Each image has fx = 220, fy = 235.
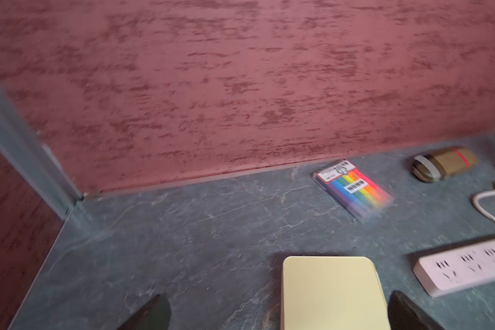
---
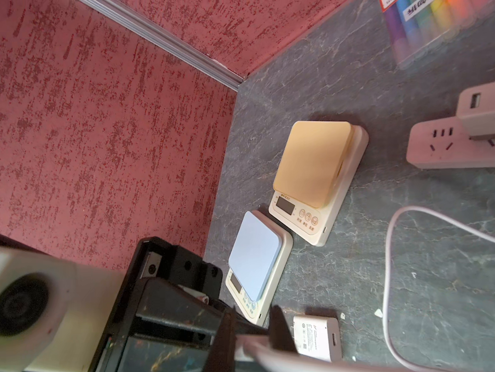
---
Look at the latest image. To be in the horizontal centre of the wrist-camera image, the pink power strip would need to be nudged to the left.
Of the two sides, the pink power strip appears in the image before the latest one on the right.
